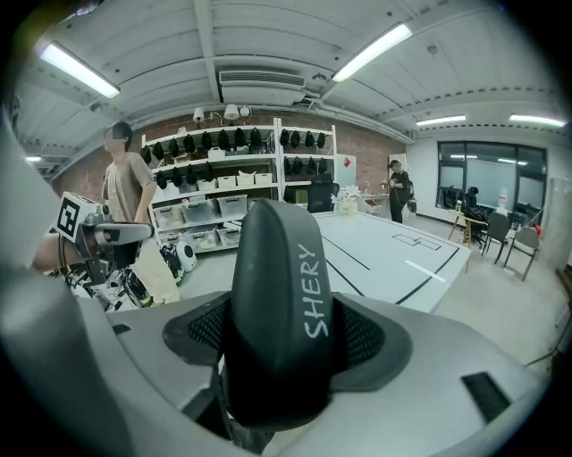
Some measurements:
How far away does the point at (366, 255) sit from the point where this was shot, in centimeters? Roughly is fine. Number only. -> 35
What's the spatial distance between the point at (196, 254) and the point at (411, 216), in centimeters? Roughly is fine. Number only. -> 484
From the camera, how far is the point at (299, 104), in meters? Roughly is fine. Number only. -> 2.10
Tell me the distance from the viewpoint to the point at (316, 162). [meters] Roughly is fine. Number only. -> 2.01
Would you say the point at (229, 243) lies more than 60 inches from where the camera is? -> Yes
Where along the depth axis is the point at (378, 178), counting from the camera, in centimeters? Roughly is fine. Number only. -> 326
